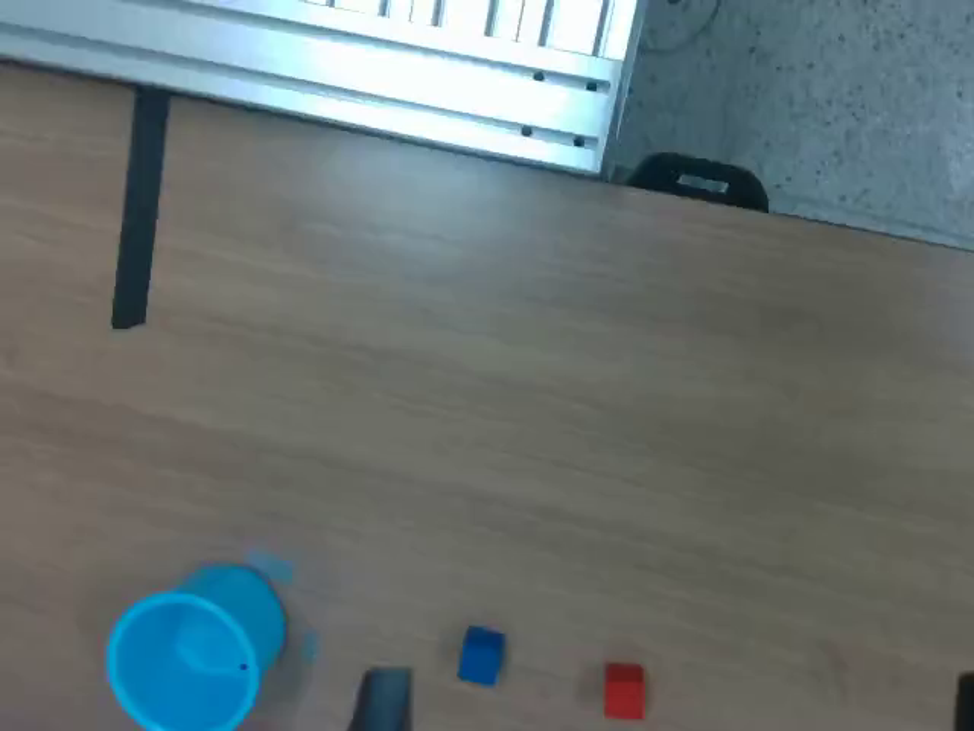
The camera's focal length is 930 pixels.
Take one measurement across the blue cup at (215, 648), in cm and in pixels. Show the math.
Actual size ≈ 10.6 cm
Opposite edges: (108, 648), (282, 648)
Size in pixels = 282 - 108 = 174 px
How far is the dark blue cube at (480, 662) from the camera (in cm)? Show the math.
Actual size ≈ 3.5 cm
Opposite edges: (476, 683), (488, 629)
Size in pixels = sqrt((488 - 476)^2 + (683 - 629)^2) = 55 px
Distance = focal length * actual size / size in pixels = 930 * 3.5 / 55 = 59.2 cm
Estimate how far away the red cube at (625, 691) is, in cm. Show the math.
Actual size ≈ 2.5 cm
Opposite edges: (604, 691), (644, 691)
Size in pixels = 644 - 604 = 40 px
Distance = focal length * actual size / size in pixels = 930 * 2.5 / 40 = 58.1 cm
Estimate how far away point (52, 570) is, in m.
0.667
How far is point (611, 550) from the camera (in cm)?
61.1
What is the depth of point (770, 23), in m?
1.253
